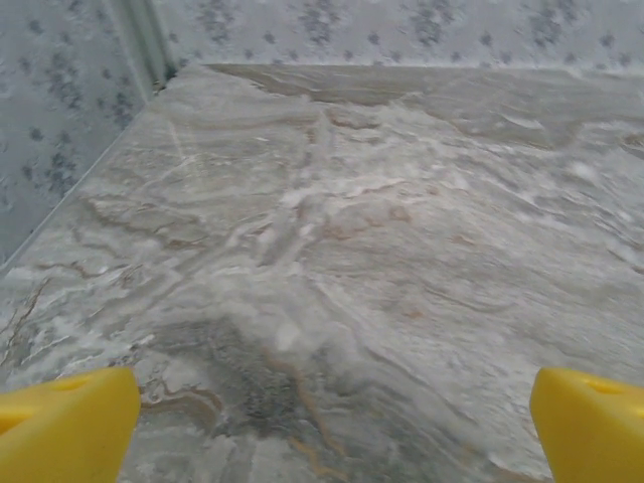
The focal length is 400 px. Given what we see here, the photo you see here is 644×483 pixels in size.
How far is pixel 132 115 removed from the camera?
1.496 ft

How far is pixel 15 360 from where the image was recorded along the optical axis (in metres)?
0.200

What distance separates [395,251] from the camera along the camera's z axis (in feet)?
0.778

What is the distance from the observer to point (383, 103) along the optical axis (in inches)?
14.01

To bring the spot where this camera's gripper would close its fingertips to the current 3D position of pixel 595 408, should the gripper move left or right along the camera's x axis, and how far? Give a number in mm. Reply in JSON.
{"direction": "right", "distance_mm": 48}

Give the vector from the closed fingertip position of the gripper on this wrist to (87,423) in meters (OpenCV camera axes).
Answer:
(-0.048, 0.001, -0.016)

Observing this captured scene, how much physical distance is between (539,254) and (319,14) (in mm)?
334

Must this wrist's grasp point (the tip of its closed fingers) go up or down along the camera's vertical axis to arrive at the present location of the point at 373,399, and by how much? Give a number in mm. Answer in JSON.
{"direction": "down", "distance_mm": 36}

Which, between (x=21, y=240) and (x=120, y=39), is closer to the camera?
(x=21, y=240)

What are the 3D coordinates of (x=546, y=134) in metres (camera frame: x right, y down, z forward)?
(0.175, -0.086, 0.312)

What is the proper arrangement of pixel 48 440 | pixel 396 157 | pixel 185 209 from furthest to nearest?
1. pixel 396 157
2. pixel 185 209
3. pixel 48 440

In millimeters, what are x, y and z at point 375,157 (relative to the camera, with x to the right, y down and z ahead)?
(37, -64, 301)

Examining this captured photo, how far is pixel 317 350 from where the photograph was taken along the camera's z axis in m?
0.196

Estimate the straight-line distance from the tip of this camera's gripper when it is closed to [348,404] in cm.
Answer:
9.3

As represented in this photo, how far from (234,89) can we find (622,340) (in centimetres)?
36.8

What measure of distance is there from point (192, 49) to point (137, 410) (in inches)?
18.33

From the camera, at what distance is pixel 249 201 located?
27.4cm

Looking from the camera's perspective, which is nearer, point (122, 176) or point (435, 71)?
point (122, 176)

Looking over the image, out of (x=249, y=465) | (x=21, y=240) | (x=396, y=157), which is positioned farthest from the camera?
(x=21, y=240)

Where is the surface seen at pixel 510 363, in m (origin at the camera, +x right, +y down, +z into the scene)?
(0.087, 0.058, 0.186)

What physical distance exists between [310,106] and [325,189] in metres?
0.120

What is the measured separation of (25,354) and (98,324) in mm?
36

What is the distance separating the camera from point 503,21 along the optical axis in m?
0.391

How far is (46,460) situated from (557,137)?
13.93 inches

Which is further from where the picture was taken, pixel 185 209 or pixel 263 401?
pixel 185 209

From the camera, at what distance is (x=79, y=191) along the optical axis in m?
0.291

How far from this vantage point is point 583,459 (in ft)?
0.247
